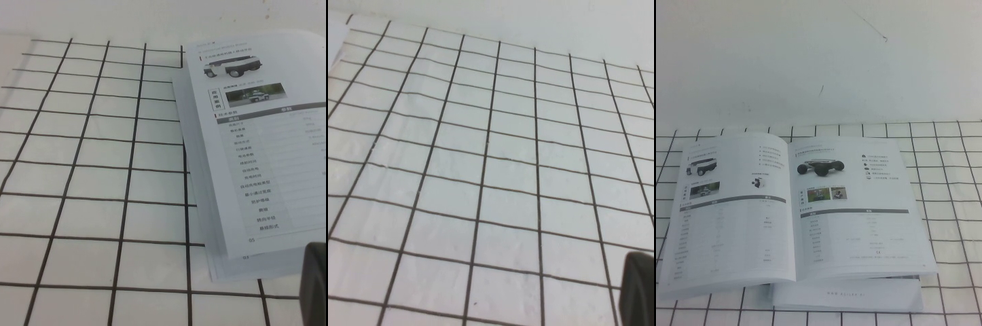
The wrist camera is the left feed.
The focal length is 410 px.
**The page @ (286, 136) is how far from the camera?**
~32.5cm

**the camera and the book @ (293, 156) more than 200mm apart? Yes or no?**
yes

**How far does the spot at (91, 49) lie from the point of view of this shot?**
~48.9cm

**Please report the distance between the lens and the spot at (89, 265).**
~27.1cm

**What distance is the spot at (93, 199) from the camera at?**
~31.4cm

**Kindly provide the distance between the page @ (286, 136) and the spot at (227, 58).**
~14.1cm

